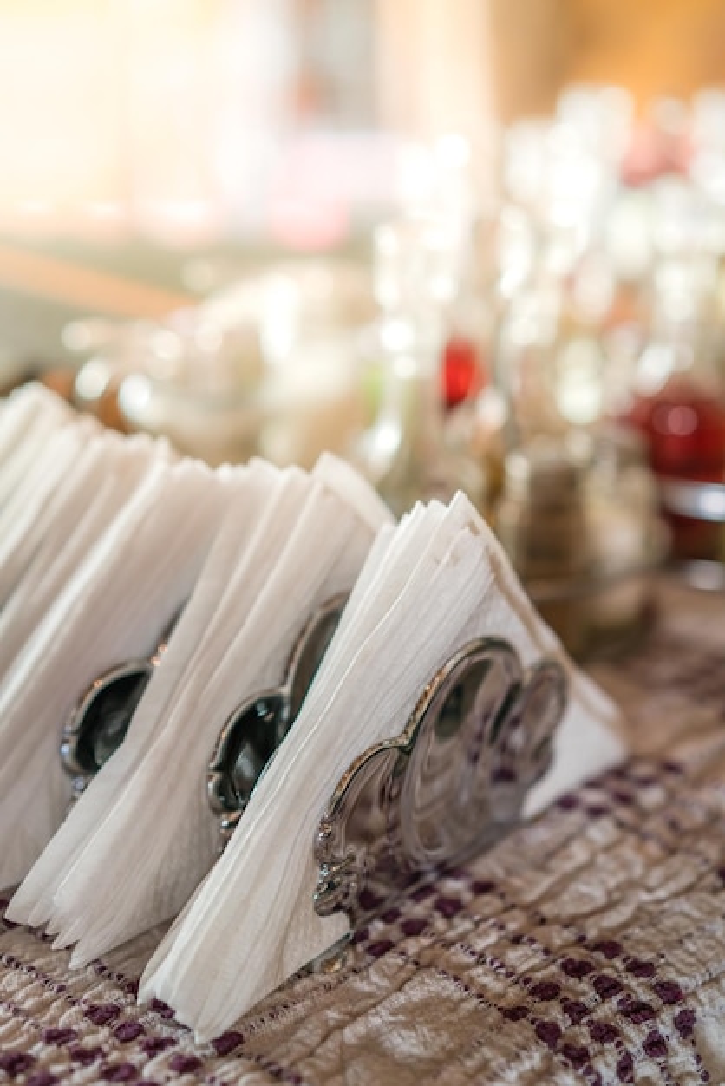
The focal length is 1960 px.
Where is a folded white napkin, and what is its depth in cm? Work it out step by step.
Pixel: (328, 734)
Opposite edges: (177, 1010), (495, 542)
Apparent size = sqrt((495 - 177)^2 + (1010 - 542)^2) = 566 px
Real size ≈ 16.8 cm
Distance from the camera = focal length * real size / apparent size = 1960 * 16.8 / 566 = 58.2 cm
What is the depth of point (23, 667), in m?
0.621
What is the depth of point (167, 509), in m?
0.634
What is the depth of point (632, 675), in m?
0.862
